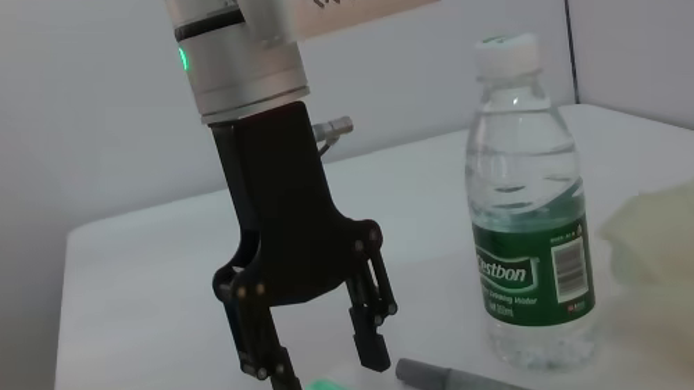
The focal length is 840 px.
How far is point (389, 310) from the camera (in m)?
0.436
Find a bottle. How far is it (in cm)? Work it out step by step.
Pixel: (522, 164)
Edge pixels: (508, 38), (545, 369)
Apparent span = √((545 − 508)² + (369 − 38)²) = 333 px
Actual span ≈ 18.0 cm
Depth = focal length × actual span / apparent span = 840 × 18.0 / 333 = 45.4 cm
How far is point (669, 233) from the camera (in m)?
0.509
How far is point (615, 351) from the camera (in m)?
0.461
